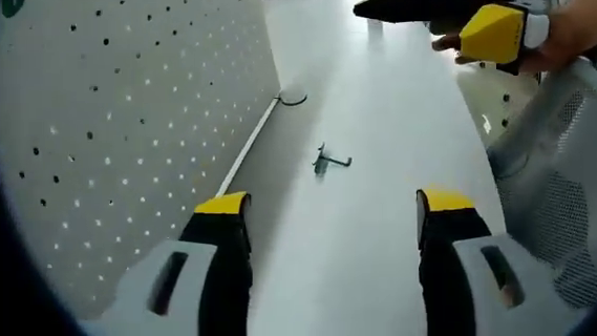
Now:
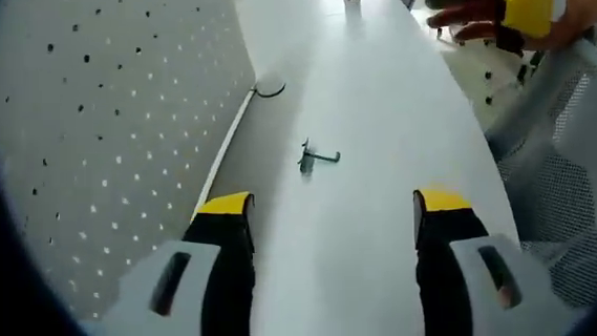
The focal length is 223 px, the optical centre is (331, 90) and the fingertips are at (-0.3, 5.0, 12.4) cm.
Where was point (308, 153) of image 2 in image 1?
[323, 156]
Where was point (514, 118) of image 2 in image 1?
[514, 136]
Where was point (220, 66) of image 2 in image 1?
[250, 74]
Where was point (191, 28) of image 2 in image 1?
[225, 38]
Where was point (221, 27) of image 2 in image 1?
[253, 39]
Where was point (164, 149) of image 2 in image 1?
[183, 155]
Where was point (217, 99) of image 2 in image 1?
[245, 103]
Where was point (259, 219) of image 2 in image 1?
[267, 221]
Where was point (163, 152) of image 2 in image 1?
[182, 158]
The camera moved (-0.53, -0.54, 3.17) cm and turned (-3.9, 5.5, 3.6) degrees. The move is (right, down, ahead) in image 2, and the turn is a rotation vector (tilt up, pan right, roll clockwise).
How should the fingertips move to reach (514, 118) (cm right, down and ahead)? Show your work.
Match in image 1: (514, 136)
Lens distortion: too large to triangulate
Depth by eye ≈ 21.2 cm
Right of the camera ≈ 23.5 cm
Down from the camera ≈ 3.5 cm
Offset = (right, down, depth) - fingertips = (23.5, 3.5, 21.2) - (-0.3, 5.0, 12.4) = (23.8, -1.5, 8.8) cm
Is that point where the fingertips would close? no
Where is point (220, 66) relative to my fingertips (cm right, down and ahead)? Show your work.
Match in image 1: (250, 74)
Lens distortion: small
Corrected for the turn = (250, 74) rotated by (3.9, -5.5, -3.6) degrees = (223, 64)
Shift in x = 223 - 220 = 3 px, too small to triangulate
Depth by eye ≈ 28.0 cm
Right of the camera ≈ -15.3 cm
Down from the camera ≈ -3.3 cm
Offset = (right, down, depth) - fingertips = (-15.3, -3.3, 28.0) - (-0.3, 5.0, 12.4) = (-15.0, -8.3, 15.6) cm
Is that point where the fingertips would close? no
